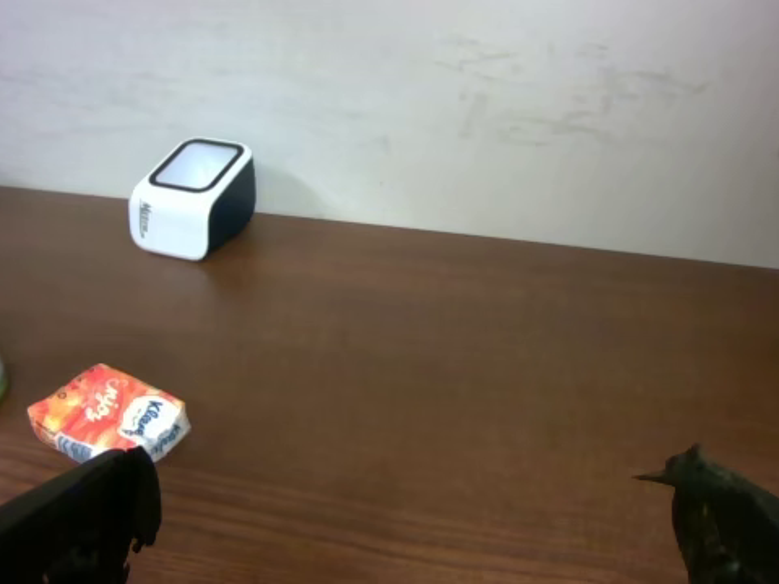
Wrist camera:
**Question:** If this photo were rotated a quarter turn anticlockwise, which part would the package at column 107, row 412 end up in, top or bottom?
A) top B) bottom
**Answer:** B

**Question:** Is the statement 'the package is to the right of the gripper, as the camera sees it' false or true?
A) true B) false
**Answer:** B

